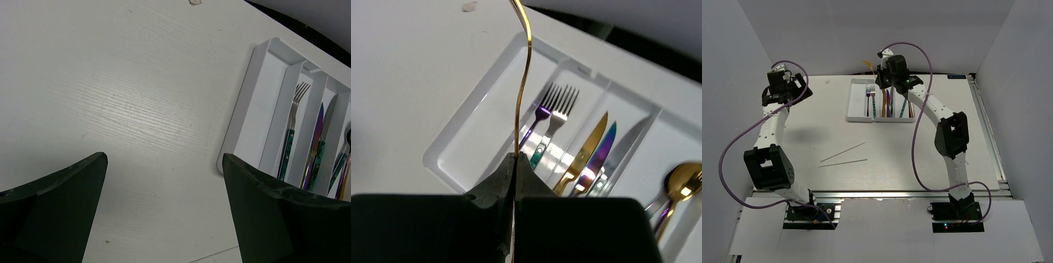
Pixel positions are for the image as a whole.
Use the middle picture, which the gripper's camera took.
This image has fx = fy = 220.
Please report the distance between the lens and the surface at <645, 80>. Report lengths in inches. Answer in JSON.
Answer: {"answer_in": 13.3}
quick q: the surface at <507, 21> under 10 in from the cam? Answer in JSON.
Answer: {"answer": false}
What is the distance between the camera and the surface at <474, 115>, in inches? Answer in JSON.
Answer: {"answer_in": 14.5}
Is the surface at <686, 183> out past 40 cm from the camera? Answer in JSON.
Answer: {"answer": false}
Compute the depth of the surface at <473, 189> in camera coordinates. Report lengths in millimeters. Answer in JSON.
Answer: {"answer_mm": 86}
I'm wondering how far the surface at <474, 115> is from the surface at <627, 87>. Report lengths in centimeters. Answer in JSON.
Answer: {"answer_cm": 24.5}
